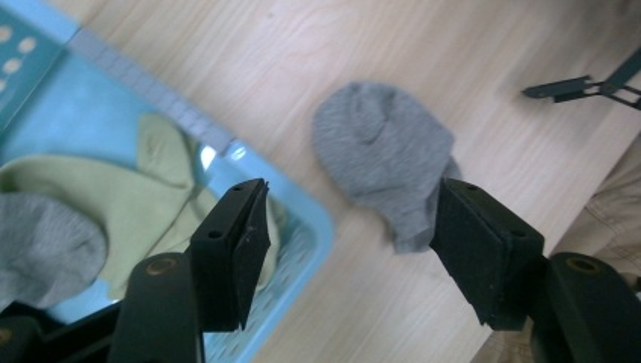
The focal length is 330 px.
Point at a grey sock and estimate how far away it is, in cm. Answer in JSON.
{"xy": [383, 142], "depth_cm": 21.8}
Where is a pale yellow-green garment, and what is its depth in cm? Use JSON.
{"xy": [147, 204], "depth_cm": 21.3}
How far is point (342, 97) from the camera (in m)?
0.224
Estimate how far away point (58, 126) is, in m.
0.215
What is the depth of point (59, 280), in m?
0.215
